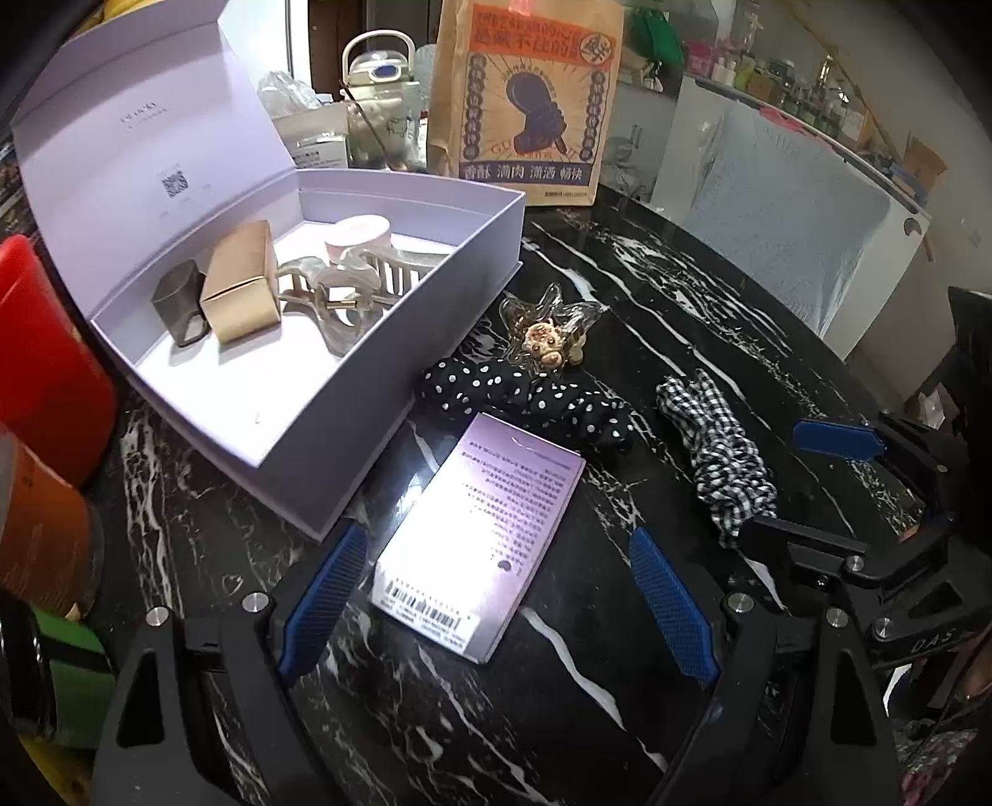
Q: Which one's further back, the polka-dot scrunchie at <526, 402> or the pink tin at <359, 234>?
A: The pink tin is farther.
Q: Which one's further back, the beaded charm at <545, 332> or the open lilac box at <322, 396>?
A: The beaded charm is farther.
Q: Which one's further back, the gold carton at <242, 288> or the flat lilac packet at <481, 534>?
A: The gold carton is farther.
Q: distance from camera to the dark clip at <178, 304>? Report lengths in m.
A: The dark clip at <178, 304> sits about 0.172 m away.
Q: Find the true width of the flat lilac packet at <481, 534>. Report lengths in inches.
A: My estimate is 2.0 in.
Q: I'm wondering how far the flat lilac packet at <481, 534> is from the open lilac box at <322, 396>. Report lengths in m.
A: Looks like 0.073 m.
